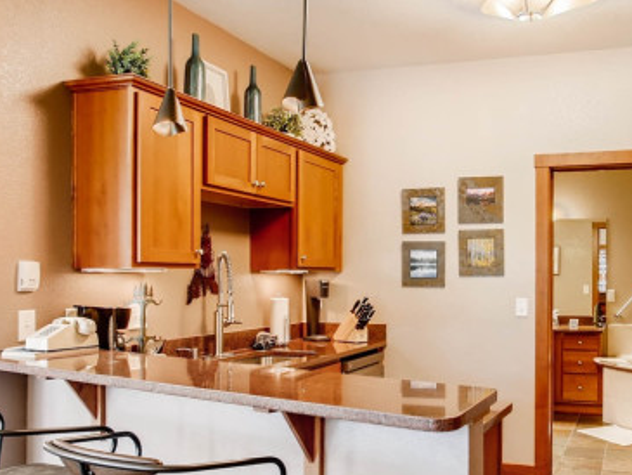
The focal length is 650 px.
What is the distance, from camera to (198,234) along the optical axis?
10.6ft

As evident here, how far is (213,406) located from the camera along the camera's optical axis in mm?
2058

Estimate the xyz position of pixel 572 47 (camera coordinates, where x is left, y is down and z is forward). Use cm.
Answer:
(-161, -119, 391)

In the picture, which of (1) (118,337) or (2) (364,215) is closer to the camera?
(1) (118,337)

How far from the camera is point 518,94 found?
414cm

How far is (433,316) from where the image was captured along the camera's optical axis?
14.2 feet

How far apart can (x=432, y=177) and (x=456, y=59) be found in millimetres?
788

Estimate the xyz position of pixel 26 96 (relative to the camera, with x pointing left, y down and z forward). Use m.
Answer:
(1.09, -0.54, 2.82)

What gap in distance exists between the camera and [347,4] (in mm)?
3516

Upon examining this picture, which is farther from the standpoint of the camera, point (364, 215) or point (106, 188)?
point (364, 215)

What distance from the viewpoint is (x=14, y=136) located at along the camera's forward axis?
9.07ft

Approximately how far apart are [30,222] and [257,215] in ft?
5.35

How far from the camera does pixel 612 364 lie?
18.1 ft

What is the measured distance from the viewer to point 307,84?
2292 millimetres

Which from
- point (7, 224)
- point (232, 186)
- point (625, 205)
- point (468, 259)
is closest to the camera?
point (7, 224)

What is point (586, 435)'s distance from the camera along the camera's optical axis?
5.13 metres

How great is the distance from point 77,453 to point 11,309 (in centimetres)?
133

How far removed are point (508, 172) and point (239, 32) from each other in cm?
185

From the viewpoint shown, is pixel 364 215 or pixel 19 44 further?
pixel 364 215

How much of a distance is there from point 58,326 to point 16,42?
1.10m

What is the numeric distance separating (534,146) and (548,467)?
2092mm

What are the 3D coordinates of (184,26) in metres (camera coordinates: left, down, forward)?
(0.66, -1.11, 3.74)

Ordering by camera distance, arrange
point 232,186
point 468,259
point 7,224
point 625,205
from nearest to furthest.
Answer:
point 7,224, point 232,186, point 468,259, point 625,205
